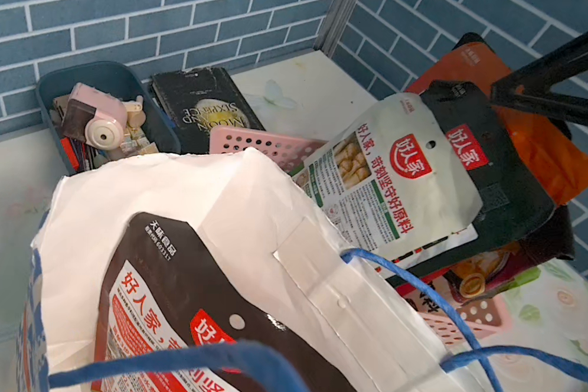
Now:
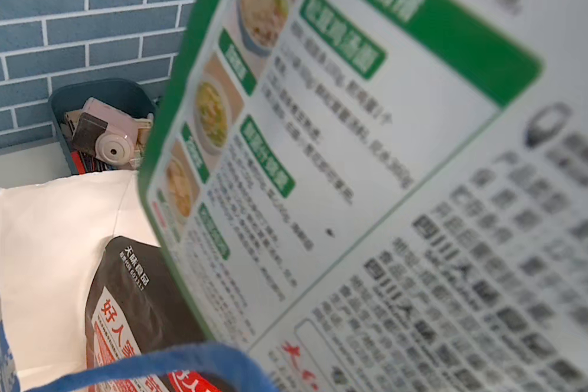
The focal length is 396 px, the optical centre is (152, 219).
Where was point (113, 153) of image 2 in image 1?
[102, 138]
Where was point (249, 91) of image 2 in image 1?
moved
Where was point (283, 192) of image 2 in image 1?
moved
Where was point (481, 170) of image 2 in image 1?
moved
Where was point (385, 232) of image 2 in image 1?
moved
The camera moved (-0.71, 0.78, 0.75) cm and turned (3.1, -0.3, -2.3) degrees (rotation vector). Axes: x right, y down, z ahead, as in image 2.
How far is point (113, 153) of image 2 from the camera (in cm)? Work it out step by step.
In image 1: (102, 138)
Lens distortion: small
Corrected for the turn = (102, 138) rotated by (-3.1, 0.3, 2.3) degrees = (107, 158)
Shift in x = 107 - 113 = -6 px, too small to triangulate
Depth by eye: about 55.9 cm
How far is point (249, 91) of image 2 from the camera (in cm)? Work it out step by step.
In image 1: it moved, so can't triangulate
Depth by eye: about 11.1 cm
